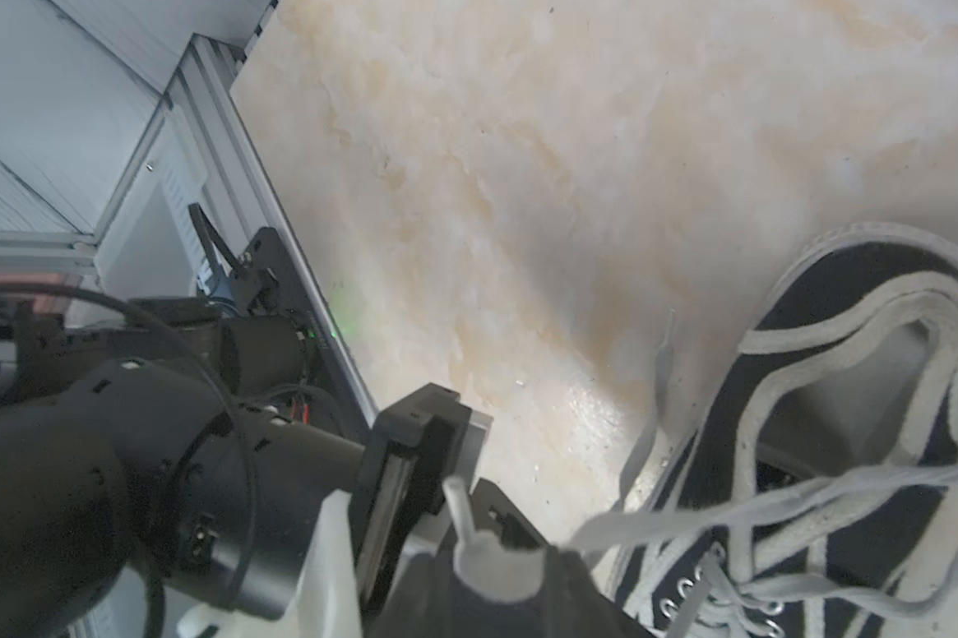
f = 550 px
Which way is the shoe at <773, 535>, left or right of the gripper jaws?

Right for the shoe at <773, 535>.

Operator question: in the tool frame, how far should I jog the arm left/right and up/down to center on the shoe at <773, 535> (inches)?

It's 3.6 inches to the right and 2.9 inches down.

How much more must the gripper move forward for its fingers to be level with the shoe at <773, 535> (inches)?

The shoe at <773, 535>: 2.5 inches.

